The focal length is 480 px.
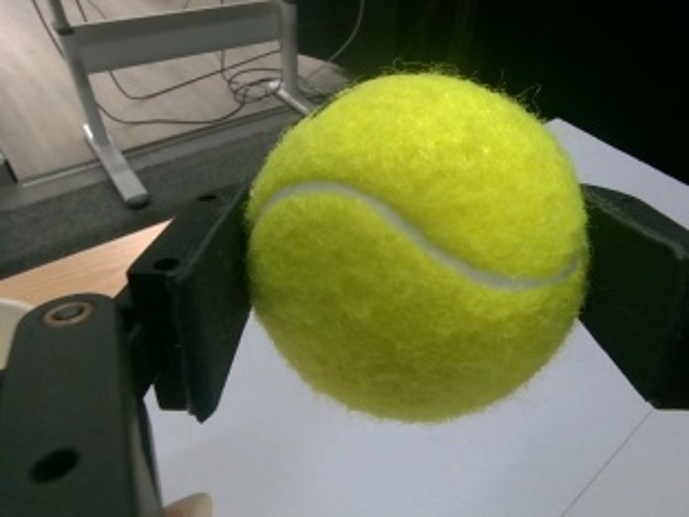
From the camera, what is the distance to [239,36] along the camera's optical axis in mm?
1844

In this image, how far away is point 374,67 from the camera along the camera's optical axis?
6.367ft

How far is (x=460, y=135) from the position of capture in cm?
8.0

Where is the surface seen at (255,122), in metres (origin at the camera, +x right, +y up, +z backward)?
(-0.364, 0.559, -2.002)

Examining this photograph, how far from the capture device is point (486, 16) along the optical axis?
1.439m

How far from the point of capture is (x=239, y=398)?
1.019 feet

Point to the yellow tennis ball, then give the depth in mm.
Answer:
(418,244), 79 mm

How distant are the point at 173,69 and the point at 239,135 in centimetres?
69.4

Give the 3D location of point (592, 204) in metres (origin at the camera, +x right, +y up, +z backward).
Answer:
(0.051, 0.011, -0.095)

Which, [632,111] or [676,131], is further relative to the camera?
[632,111]

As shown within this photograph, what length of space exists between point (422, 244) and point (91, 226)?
1.602m

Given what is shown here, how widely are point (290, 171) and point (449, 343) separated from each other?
42 millimetres

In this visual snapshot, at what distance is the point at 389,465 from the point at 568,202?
0.239 m

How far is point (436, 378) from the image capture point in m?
0.086

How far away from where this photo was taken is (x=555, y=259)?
0.083 meters

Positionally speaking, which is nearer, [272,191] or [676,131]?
[272,191]

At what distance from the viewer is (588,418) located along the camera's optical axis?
1.025ft

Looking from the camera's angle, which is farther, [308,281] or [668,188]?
[668,188]
